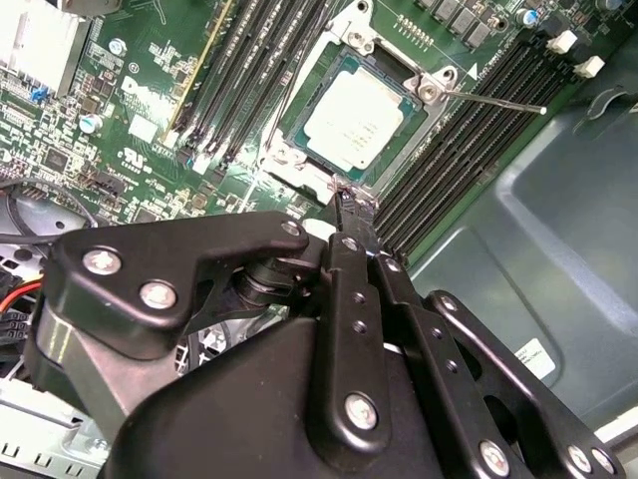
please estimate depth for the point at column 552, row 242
About 18cm
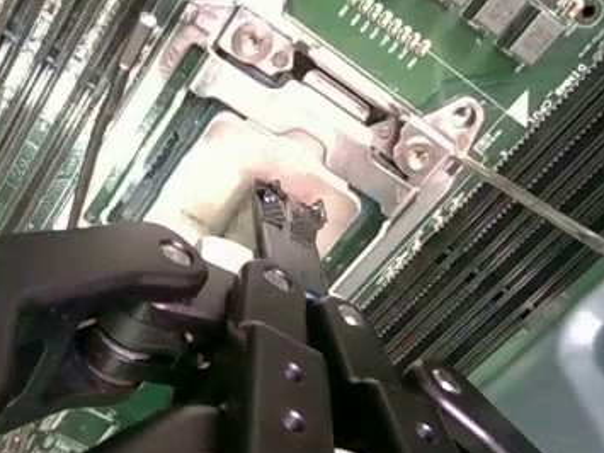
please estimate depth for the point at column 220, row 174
About 16cm
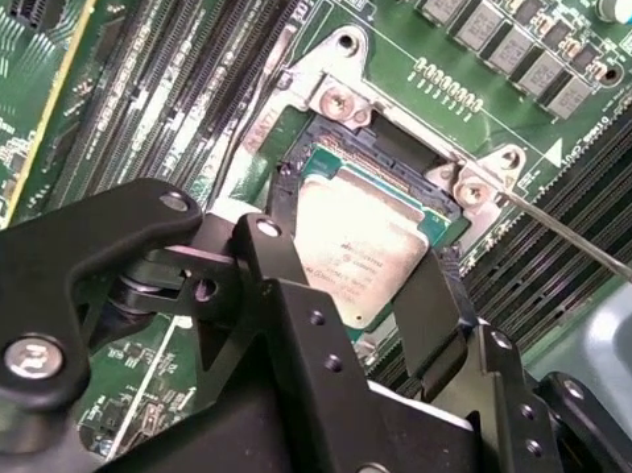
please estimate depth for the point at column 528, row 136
About 14cm
